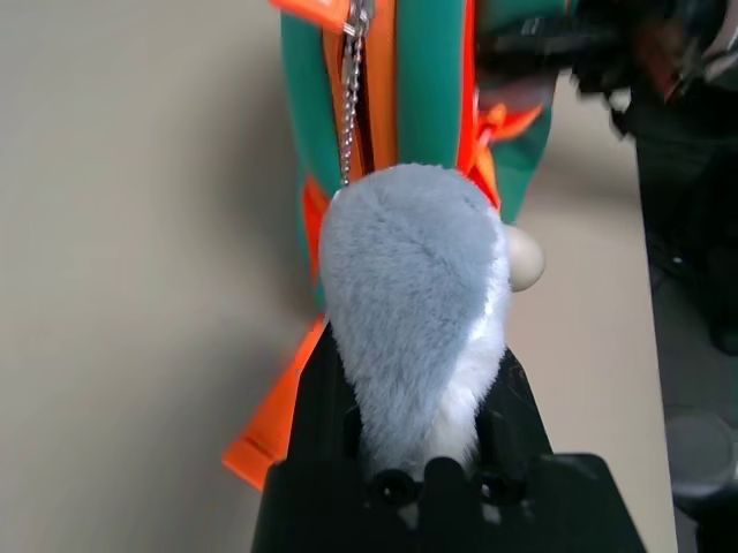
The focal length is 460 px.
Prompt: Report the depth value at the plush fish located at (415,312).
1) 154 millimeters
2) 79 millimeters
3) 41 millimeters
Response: 2) 79 millimeters

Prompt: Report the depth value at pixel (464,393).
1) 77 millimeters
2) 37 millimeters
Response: 1) 77 millimeters

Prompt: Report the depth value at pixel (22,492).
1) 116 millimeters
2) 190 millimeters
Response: 2) 190 millimeters

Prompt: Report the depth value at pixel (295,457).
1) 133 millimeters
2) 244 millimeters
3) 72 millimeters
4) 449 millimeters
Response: 3) 72 millimeters

